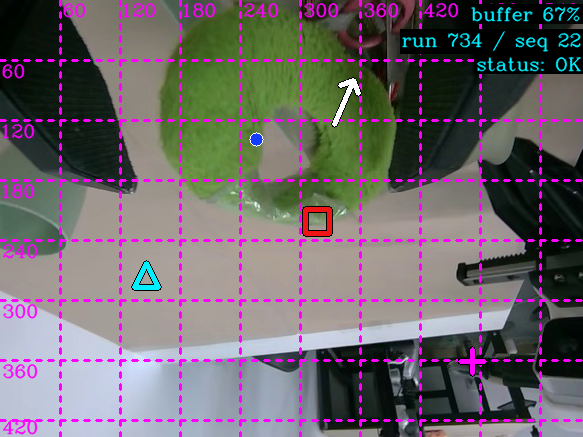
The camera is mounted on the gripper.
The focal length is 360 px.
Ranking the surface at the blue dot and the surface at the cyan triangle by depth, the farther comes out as the surface at the cyan triangle.
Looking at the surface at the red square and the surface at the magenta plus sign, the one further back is the surface at the magenta plus sign.
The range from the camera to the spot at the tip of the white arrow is 0.100 m.
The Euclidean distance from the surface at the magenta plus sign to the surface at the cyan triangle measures 0.422 m.
